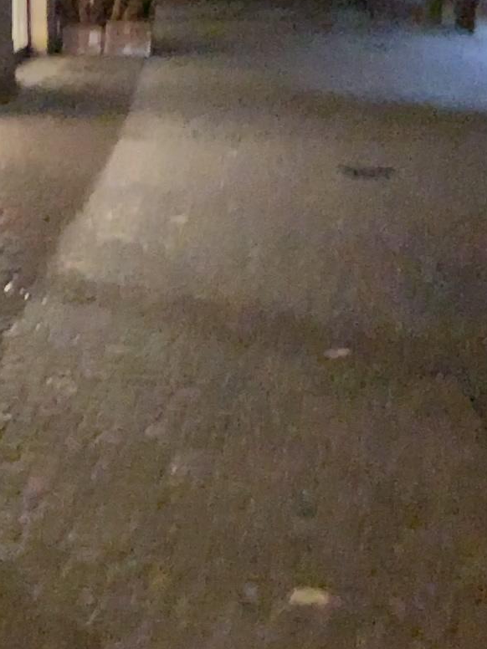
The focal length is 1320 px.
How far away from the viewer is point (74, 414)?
404cm

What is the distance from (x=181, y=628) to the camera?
280cm

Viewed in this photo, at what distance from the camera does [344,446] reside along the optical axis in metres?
3.95

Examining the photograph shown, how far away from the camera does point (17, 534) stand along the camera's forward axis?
3209 millimetres

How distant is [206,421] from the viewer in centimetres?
407

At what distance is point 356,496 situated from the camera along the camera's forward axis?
359 cm
